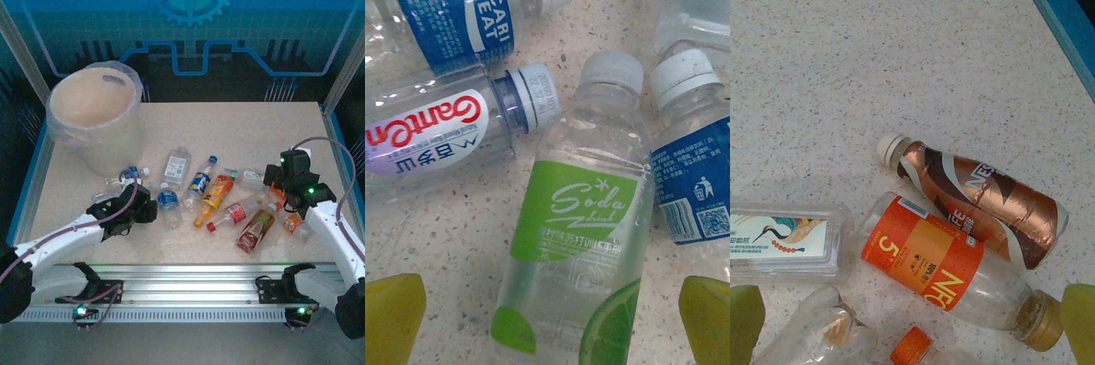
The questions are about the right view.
Laterally, the orange-label bottle at pixel (925, 258) lies away from the gripper tips by 11mm to the right.
In the gripper's forward direction, the gap from the tips to the orange-label bottle at pixel (925, 258) measures 96mm.
